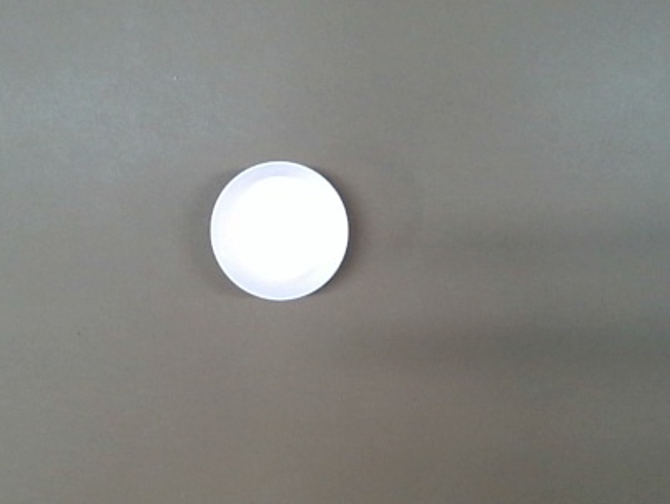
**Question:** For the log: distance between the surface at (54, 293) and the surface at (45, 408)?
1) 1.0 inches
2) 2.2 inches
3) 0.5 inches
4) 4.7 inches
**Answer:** 4

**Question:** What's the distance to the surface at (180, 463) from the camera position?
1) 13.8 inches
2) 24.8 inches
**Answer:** 2

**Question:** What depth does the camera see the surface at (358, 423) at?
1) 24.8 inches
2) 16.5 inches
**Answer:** 1

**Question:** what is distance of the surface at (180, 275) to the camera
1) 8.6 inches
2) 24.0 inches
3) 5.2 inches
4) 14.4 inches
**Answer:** 2

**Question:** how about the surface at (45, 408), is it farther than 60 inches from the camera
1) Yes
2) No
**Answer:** 2

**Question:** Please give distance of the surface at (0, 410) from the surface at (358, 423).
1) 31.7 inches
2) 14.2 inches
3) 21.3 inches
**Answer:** 2

